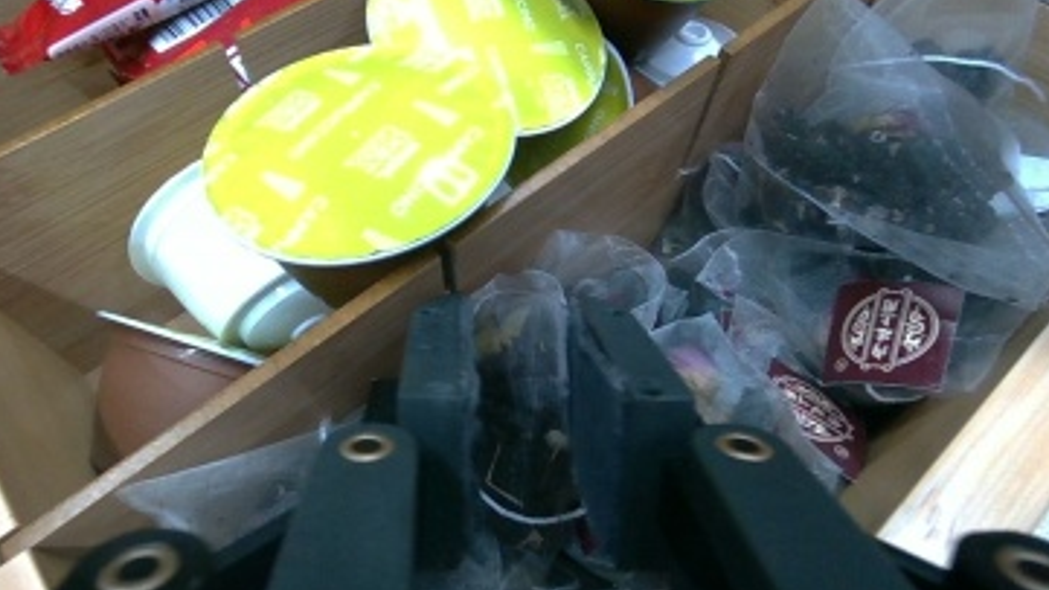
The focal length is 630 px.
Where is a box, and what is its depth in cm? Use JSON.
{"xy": [7, 167], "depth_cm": 11.4}
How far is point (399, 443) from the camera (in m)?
0.066
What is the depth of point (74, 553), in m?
0.084
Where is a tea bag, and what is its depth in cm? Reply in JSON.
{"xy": [876, 140], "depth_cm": 11.2}
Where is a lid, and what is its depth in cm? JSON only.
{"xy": [361, 146], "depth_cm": 10.2}
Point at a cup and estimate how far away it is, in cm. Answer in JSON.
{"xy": [236, 292], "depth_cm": 12.7}
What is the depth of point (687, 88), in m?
0.119
